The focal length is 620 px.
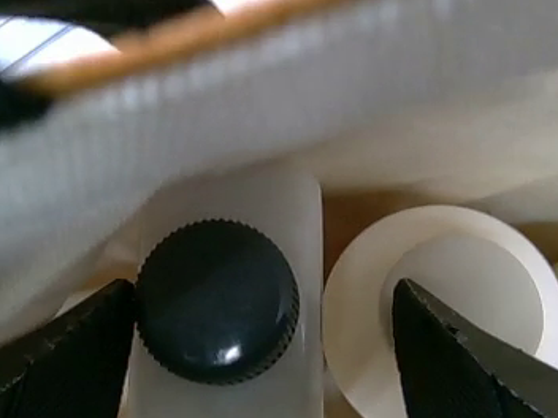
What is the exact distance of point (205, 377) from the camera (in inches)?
5.25

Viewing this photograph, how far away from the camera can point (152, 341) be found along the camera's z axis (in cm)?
13.4

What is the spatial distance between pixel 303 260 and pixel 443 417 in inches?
2.16

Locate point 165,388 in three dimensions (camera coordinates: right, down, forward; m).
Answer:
(-0.026, 0.041, 0.143)

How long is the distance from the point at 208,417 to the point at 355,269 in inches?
2.34

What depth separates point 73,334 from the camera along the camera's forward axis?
0.352ft

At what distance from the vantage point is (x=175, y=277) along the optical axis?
0.137 metres

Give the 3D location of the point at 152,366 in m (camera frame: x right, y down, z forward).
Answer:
(-0.029, 0.037, 0.145)

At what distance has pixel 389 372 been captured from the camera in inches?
6.47

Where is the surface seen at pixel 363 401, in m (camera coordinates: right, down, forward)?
(0.023, 0.052, 0.168)

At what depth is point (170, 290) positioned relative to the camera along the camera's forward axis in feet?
0.446

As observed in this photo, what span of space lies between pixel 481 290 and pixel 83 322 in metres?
0.094

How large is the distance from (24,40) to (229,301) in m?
0.301

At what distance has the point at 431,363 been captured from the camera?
0.115 m

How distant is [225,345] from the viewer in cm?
13.2

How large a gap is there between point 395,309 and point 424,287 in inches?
0.41

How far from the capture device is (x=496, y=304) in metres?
0.152
